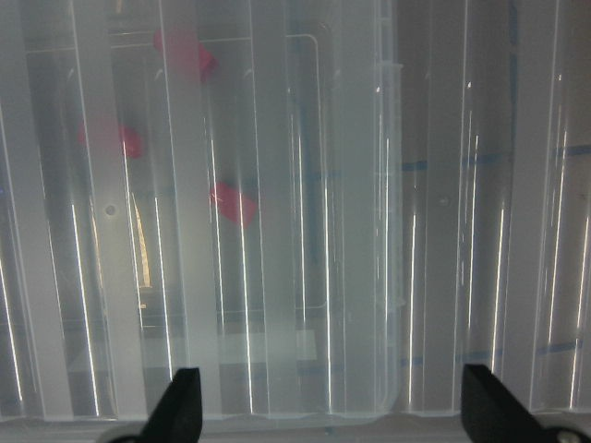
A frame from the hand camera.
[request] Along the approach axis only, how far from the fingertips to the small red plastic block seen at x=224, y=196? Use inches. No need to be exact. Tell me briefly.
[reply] About 6 in, forward only.
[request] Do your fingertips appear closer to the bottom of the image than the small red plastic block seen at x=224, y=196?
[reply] Yes.
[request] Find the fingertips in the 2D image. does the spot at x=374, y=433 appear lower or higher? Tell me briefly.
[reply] In the 2D image, the spot at x=374, y=433 appears lower than the fingertips.
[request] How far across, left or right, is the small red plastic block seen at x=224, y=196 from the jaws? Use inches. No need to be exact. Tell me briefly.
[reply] My estimate is 3 in to the left.
